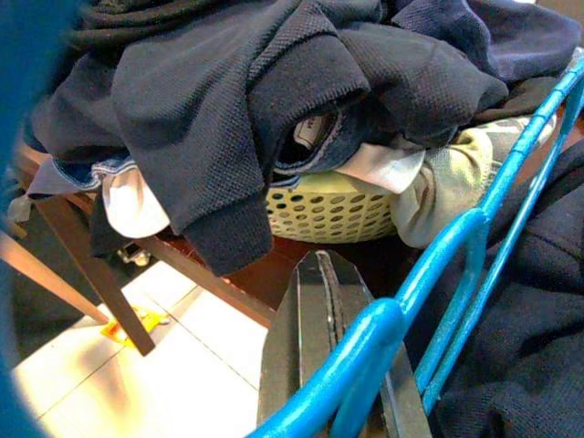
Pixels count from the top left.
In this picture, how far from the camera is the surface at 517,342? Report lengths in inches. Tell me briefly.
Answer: 6.3 inches.
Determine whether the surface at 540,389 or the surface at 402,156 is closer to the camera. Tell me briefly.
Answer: Should be the surface at 540,389.
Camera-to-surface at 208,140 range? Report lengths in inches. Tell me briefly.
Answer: Somewhere near 4.6 inches.
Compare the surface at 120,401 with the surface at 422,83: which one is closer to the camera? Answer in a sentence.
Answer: It's the surface at 422,83.
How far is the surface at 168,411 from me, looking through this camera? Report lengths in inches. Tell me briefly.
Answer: Close to 33.3 inches.
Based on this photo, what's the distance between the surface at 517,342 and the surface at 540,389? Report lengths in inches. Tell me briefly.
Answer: Approximately 1.1 inches.
